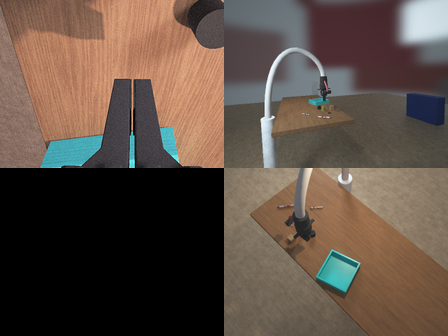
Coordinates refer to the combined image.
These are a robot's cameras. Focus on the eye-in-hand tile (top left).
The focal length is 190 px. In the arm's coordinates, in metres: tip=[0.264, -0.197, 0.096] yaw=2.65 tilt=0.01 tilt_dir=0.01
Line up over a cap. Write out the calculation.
Cap: at (213, 23)
Spot straight below the gripper: (133, 39)
Error right in the image: about 0.056 m
Error up in the image: about 0.030 m
Image right, in the arm's axes = (cos(yaw), sin(yaw)) = (cos(2.65), sin(2.65)) = (-0.882, 0.472)
Image up, in the arm's axes = (-sin(yaw), cos(yaw)) = (-0.472, -0.882)
Move = error right * image right + error up * image up = 0.056 * (-0.882, 0.472) + 0.030 * (-0.472, -0.882) = (-0.064, 0.000) m
New position = tip + move = (0.264, -0.197) + (-0.064, 0.000) = (0.200, -0.197) m
Distance to move = sqrt((-0.064)^2 + 0.000^2) = 0.064 m
Already lined up (within 0.02 m)? 0.064 >= 0.02, so no
